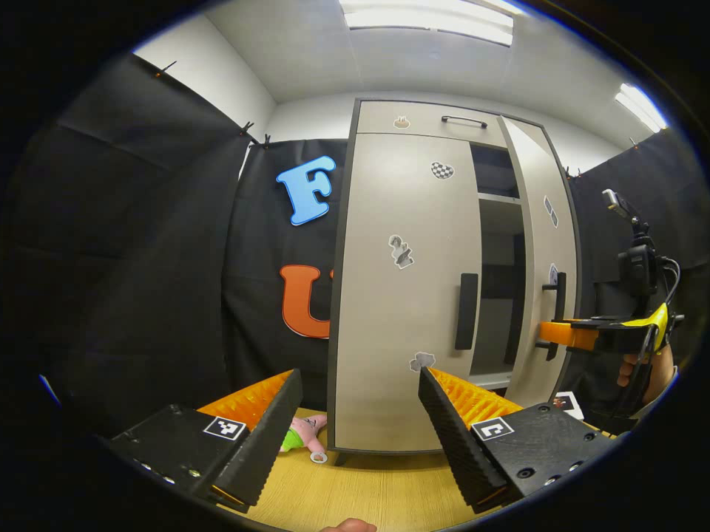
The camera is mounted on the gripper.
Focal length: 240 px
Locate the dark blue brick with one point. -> I don't see a dark blue brick.
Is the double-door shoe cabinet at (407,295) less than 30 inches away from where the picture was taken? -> yes
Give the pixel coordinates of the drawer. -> (429,120)
